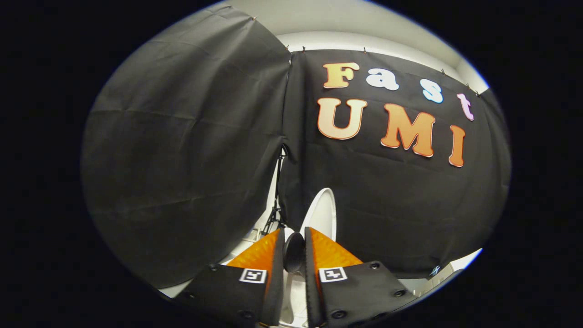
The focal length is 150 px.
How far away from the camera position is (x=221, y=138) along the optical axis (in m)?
0.668

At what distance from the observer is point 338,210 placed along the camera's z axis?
1.011 metres

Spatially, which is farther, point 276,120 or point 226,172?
point 276,120

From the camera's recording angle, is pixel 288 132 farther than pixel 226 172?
Yes

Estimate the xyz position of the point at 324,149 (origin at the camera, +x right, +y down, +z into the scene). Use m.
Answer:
(0.207, -0.169, 1.043)

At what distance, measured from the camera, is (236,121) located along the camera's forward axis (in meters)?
0.729

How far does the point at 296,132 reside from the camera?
1132 mm

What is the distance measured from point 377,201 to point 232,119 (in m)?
1.054

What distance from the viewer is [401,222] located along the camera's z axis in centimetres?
78.0

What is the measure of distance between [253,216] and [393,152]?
1090 millimetres

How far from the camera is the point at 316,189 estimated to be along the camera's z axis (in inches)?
43.40

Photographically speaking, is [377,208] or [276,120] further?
[276,120]

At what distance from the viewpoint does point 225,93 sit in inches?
23.95

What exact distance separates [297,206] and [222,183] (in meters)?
0.724

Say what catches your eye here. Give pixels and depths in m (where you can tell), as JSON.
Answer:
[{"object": "thin dark tripod stand", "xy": [275, 205], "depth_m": 1.260}, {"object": "toilet lid", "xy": [322, 214]}, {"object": "back wall", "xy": [391, 195], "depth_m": 0.820}]

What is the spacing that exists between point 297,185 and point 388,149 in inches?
30.59

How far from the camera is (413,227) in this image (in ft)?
2.393

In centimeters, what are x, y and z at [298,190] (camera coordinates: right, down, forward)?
(2.5, 19.3, 125.0)
